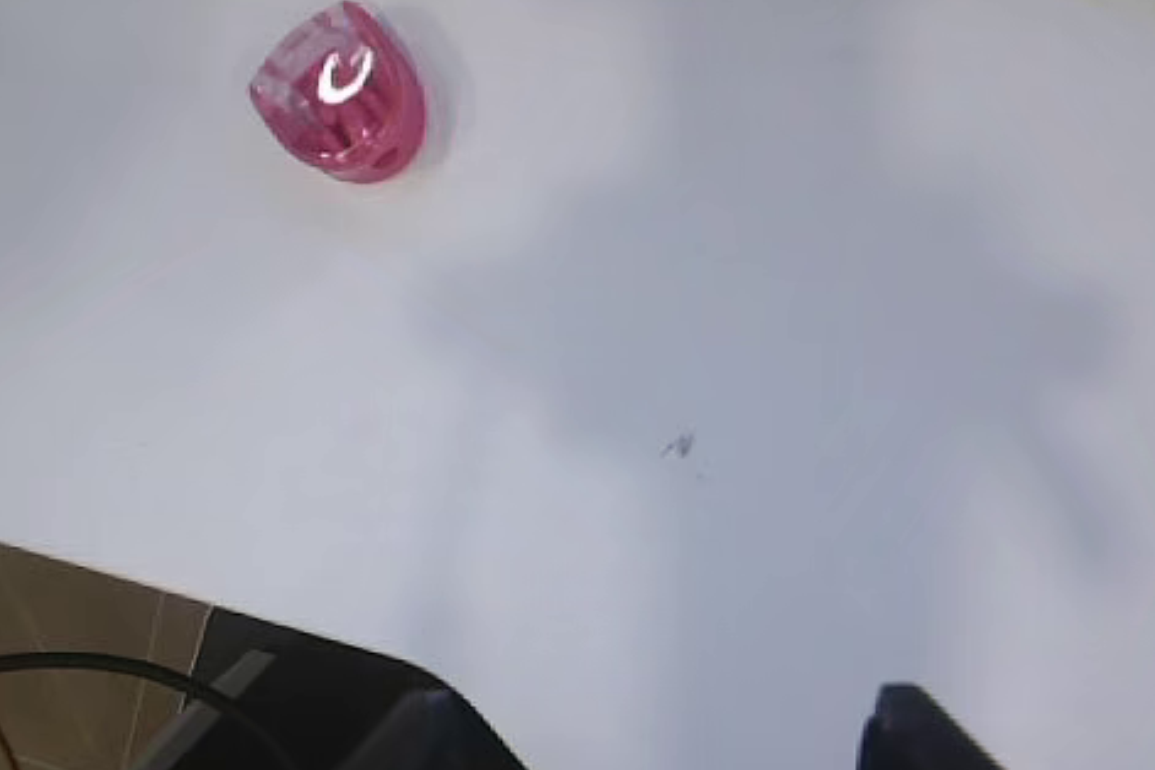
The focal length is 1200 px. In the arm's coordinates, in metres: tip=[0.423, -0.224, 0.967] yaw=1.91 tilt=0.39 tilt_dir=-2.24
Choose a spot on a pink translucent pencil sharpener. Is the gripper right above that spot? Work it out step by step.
Pink translucent pencil sharpener: pixel (339, 94)
Going straight down, the gripper lands at: (792, 503)
Gap right in the image ≈ -0.111 m
Gap up in the image ≈ 0.101 m
Image right, in the arm's axes = (cos(yaw), sin(yaw)) = (cos(1.91), sin(1.91)) = (-0.333, 0.943)
Image up, in the arm's axes = (-sin(yaw), cos(yaw)) = (-0.943, -0.333)
Move = gap right × image right + gap up × image up = -0.111 × (-0.333, 0.943) + 0.101 × (-0.943, -0.333) = (-0.058, -0.138) m
Goal = tip + move = (0.423, -0.224) + (-0.058, -0.138) = (0.365, -0.362) m
Distance to move = √((-0.058)² + (-0.138)²) = 0.150 m
Lined up (within 0.02 m)? 0.150 ≥ 0.02, so no
